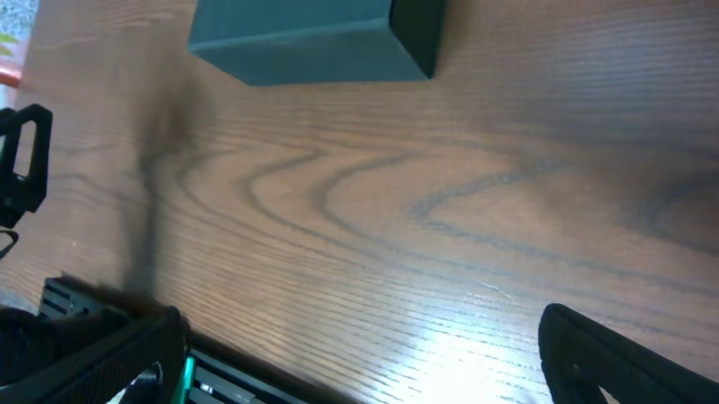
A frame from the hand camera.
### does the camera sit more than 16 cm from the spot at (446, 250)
Yes

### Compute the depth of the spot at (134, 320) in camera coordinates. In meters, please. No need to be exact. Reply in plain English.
From the viewpoint of this photo, the spot at (134, 320) is 0.42 m away.

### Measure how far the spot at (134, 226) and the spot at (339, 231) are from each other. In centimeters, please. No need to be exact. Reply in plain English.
A string stretched from the spot at (134, 226) to the spot at (339, 231) would measure 32 cm.

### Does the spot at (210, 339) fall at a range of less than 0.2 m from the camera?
No

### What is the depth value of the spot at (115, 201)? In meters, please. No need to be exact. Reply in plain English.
Seen from the camera, the spot at (115, 201) lies at a depth of 0.50 m.

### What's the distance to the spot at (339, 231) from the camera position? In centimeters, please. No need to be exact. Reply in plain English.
The distance from the camera to the spot at (339, 231) is 32 cm.

